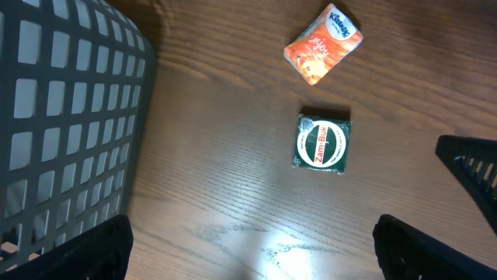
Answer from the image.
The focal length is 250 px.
**Question:** From the camera's view, which way should the gripper move to reach the orange Kleenex tissue pack: left or right?
**Answer:** right

**Question:** If someone slid the orange Kleenex tissue pack farther out on the gripper's same side, would it move left or right as seen by the camera?
**Answer:** right

